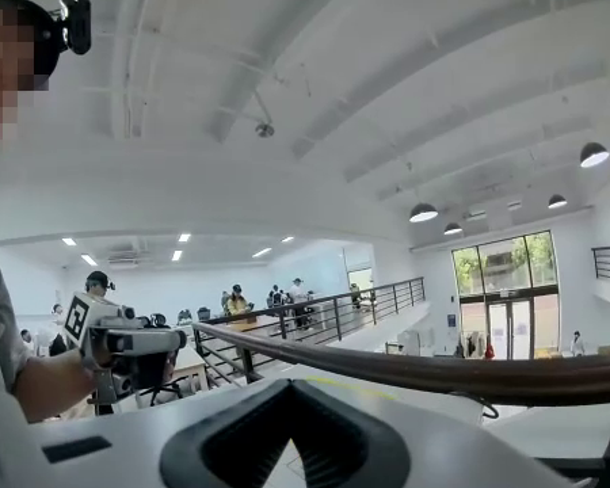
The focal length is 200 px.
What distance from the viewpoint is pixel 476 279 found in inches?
198.91

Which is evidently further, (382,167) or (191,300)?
(191,300)

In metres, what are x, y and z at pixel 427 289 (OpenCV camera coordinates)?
(3.921, 1.354, 5.910)

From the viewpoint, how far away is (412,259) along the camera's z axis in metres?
6.022

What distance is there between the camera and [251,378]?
0.893 metres

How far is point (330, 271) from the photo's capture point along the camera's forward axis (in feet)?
17.081

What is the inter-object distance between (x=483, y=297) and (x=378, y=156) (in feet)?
16.676

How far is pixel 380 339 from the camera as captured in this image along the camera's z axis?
3.516 metres

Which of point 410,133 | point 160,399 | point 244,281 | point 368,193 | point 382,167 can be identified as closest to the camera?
point 160,399

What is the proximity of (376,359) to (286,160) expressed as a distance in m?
3.264

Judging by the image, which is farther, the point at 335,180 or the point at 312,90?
the point at 335,180

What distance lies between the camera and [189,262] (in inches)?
206.90

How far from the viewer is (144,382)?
201 mm

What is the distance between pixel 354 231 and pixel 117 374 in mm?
4013

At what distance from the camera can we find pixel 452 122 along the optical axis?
2608mm

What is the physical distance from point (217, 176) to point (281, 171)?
1059 millimetres

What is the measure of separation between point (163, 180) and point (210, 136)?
91.3cm

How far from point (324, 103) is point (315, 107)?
13.1 cm

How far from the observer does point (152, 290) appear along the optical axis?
4.693 meters

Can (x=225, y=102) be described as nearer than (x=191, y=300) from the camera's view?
Yes

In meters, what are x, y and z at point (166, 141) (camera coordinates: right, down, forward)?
(-1.664, -1.303, 2.117)

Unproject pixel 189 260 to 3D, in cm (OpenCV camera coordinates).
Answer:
(-319.6, 41.0, 516.3)

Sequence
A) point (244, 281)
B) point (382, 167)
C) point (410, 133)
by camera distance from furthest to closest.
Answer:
point (244, 281)
point (382, 167)
point (410, 133)
